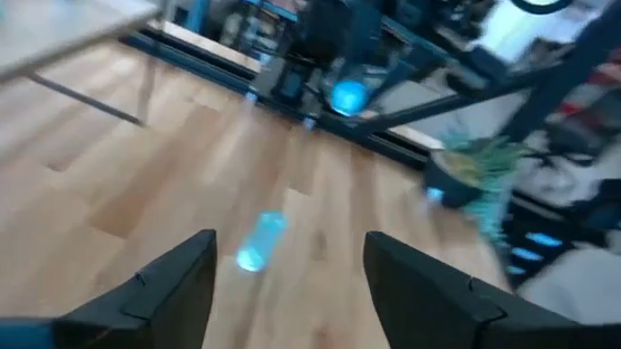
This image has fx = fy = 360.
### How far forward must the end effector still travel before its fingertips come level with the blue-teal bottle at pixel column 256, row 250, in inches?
7.6 in.

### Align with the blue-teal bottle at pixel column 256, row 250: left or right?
Left.

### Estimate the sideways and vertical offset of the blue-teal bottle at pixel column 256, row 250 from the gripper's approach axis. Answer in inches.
0.7 in left / 4.4 in down.

